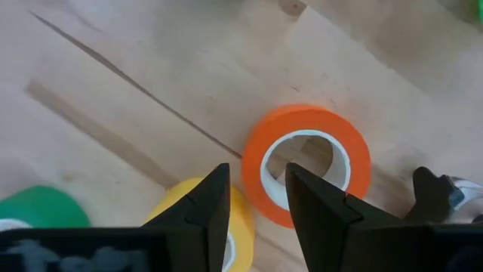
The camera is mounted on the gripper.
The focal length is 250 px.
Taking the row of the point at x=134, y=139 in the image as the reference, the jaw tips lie below it.
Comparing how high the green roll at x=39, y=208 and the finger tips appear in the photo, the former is lower.
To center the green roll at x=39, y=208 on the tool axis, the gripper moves 13 cm to the left and 4 cm down.
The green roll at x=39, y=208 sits 14 cm from the gripper's fingertips.
